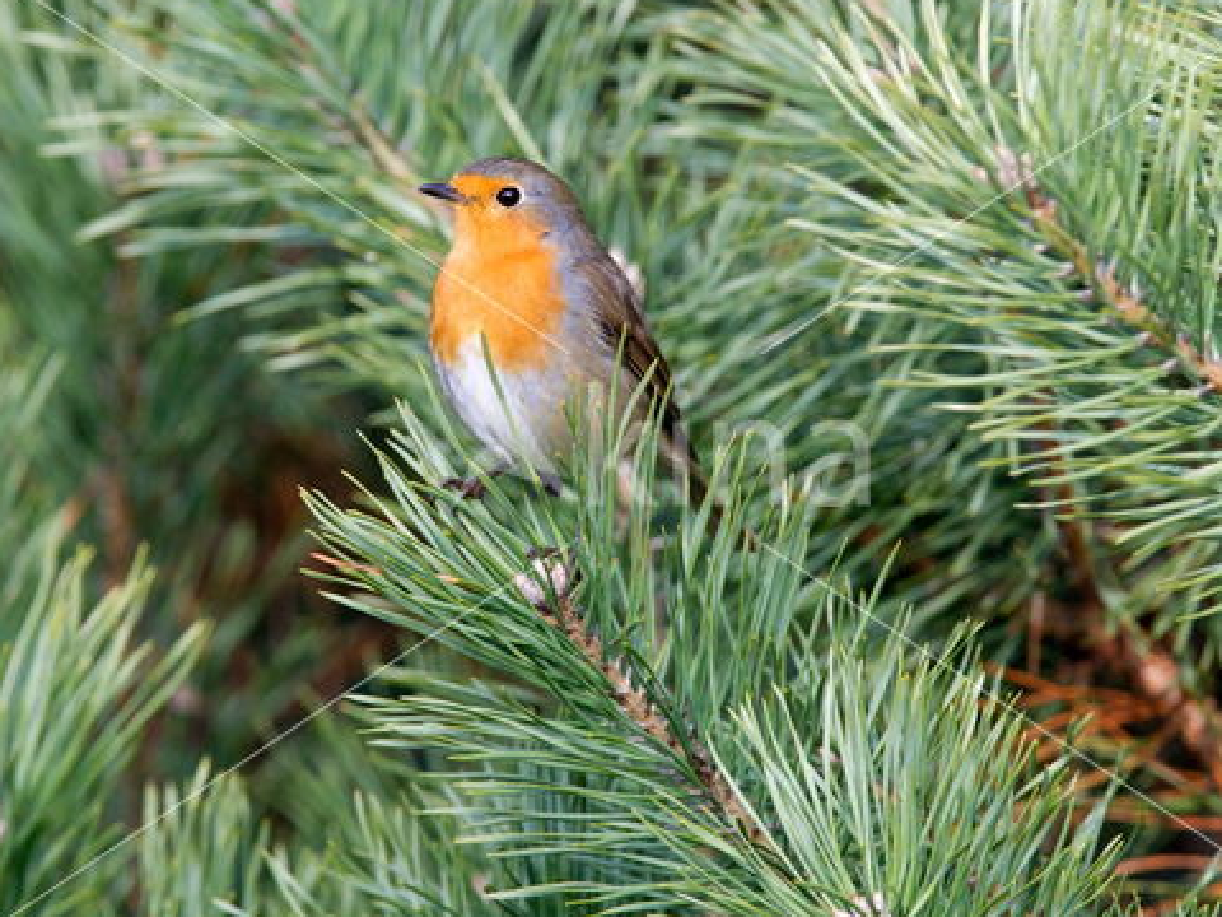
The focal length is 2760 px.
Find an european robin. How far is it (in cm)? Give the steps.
Pixel: (540, 324)
Opposite edges: (472, 164), (696, 500)
Apparent size = √((696 - 472)² + (500 - 164)²) = 404 px
Real size ≈ 13.2 cm
Distance = focal length × real size / apparent size = 2760 × 13.2 / 404 = 90.2 cm
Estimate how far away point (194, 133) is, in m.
0.828
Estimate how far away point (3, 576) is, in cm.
85.2
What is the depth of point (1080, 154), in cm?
63.5
